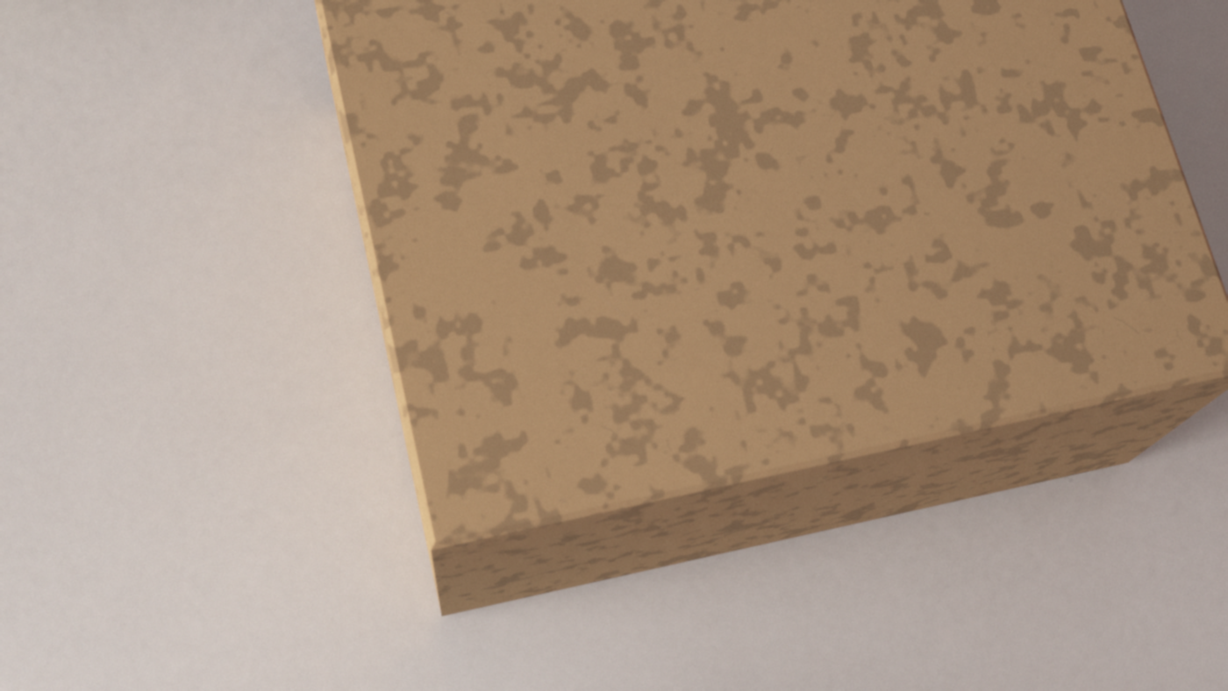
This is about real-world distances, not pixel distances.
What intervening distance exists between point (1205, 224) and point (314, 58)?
15.9 centimetres

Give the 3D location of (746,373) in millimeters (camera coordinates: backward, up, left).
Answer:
(-244, -4, -18)

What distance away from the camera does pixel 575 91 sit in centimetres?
25.5

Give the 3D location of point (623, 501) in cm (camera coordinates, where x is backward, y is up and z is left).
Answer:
(-23.7, -2.1, -0.1)

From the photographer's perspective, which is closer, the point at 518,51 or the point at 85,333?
the point at 518,51

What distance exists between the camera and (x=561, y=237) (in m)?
0.248

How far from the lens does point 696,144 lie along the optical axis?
254 millimetres

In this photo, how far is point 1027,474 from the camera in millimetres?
287

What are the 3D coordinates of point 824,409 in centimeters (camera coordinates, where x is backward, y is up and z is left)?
(-24.3, -0.9, -2.8)

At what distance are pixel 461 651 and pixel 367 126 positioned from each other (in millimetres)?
86

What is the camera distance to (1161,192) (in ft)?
0.840

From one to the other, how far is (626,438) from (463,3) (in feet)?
0.225

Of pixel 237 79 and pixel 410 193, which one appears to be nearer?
pixel 410 193

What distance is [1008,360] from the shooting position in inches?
9.71

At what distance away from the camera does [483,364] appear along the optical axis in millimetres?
242

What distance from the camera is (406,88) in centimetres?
25.3

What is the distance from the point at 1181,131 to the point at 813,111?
0.316 ft

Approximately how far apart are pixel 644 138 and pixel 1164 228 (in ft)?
0.246

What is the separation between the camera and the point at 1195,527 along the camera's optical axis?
0.297 m
